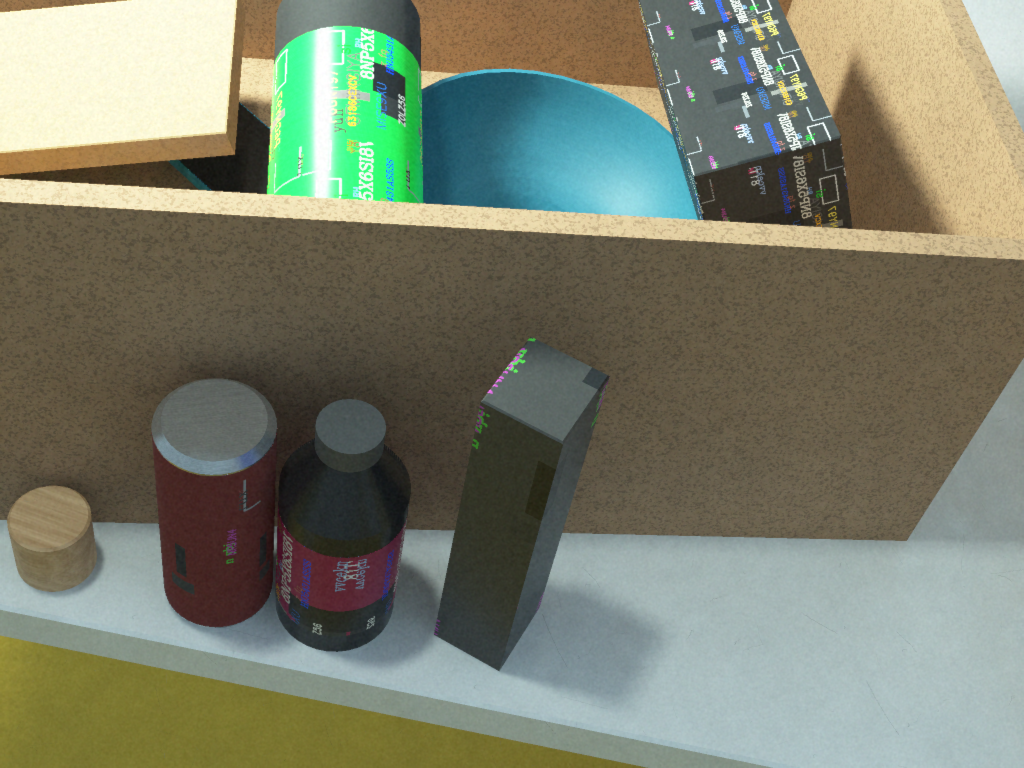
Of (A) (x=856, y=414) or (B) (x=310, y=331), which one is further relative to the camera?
(A) (x=856, y=414)

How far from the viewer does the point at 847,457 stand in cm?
71.9

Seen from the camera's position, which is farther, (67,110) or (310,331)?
(67,110)

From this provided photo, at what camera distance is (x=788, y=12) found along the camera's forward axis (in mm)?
972

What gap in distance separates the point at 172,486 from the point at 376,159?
0.18 metres

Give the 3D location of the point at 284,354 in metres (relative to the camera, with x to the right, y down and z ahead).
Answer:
(-0.102, -0.013, 0.628)

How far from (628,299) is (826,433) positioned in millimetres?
150

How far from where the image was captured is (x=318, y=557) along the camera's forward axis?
0.63m

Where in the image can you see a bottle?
[340, 530]

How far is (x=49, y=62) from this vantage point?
33.83 inches

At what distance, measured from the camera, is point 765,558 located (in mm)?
763

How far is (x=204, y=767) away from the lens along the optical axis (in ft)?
5.23

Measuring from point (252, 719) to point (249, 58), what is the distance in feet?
3.01

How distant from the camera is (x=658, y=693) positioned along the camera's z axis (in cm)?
70.0

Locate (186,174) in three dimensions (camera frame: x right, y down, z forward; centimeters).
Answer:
(-20.4, -13.1, 87.9)

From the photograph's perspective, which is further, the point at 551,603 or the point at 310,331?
the point at 551,603

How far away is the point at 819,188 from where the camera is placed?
2.216 ft

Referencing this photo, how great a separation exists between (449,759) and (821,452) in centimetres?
103.9
